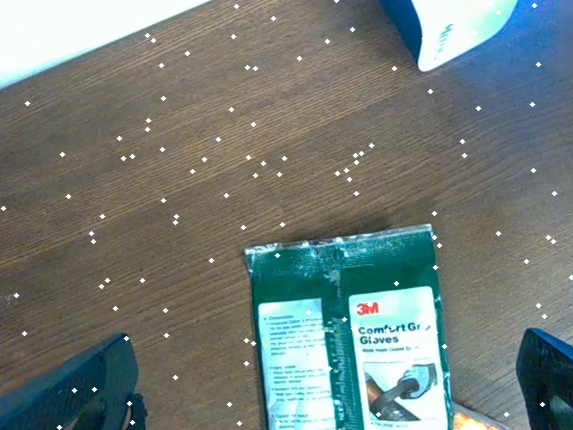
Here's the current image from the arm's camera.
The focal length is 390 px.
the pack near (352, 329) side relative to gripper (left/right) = Right
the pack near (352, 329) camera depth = 279 mm
